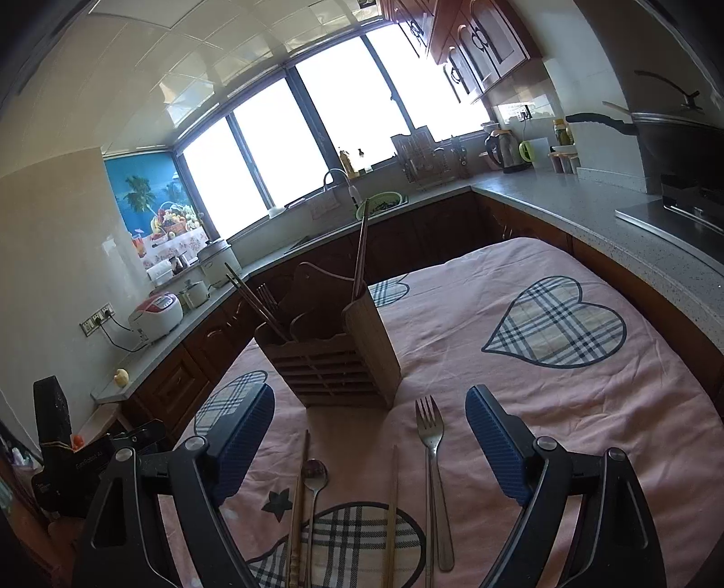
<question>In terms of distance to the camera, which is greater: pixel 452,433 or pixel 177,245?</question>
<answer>pixel 177,245</answer>
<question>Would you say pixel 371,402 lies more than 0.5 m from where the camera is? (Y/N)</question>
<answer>N</answer>
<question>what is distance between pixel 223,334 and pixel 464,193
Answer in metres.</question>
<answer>1.49</answer>
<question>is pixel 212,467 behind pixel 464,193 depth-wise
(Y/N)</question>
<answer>N</answer>
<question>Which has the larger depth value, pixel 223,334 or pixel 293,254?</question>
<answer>pixel 293,254</answer>
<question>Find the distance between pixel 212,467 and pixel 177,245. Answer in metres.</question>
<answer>2.45</answer>
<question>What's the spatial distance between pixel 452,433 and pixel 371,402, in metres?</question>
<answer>0.11</answer>
